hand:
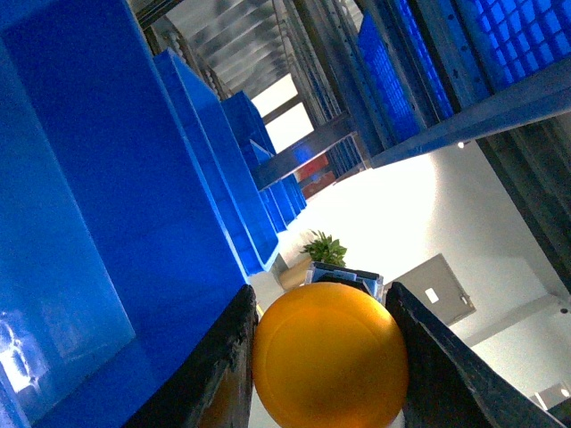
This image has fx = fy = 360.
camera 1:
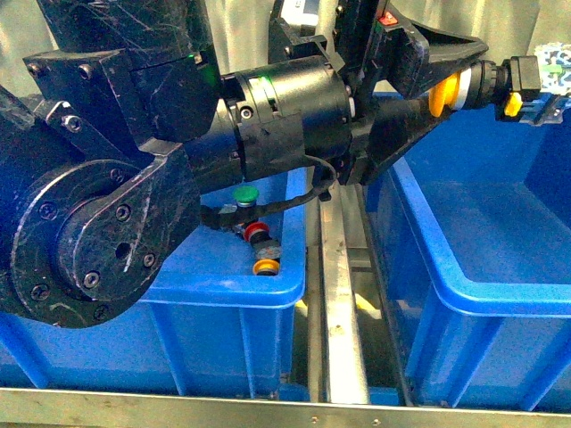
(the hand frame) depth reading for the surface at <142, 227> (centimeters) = 40.6
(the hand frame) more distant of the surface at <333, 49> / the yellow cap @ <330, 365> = surface at <333, 49>
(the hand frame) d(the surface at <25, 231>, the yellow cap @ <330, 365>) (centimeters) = 36.1
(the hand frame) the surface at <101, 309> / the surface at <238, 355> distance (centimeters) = 37.2
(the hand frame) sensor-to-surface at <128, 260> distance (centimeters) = 41.0
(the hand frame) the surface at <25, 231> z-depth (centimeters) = 33.4
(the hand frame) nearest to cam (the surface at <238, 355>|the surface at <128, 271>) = surface at <238, 355>
